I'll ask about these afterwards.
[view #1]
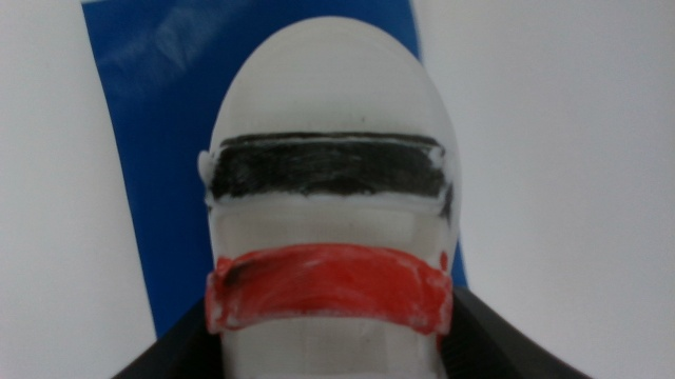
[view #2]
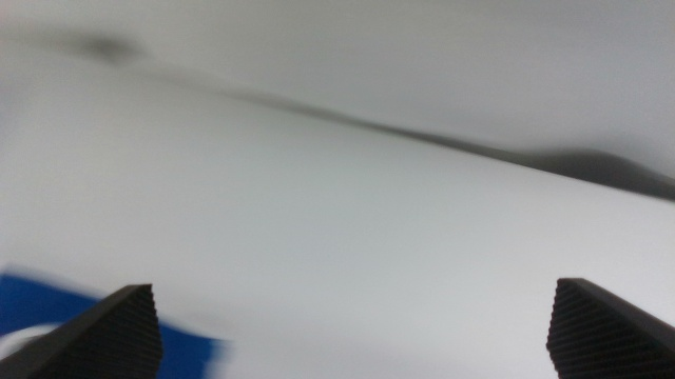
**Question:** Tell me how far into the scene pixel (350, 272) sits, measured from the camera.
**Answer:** approx. 33.5 centimeters

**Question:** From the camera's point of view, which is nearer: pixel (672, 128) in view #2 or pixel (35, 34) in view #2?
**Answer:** pixel (672, 128) in view #2

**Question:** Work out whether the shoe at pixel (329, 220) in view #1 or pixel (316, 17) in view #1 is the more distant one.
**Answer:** pixel (316, 17) in view #1

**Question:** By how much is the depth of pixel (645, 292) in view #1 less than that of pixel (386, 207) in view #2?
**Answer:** 14.3 centimeters

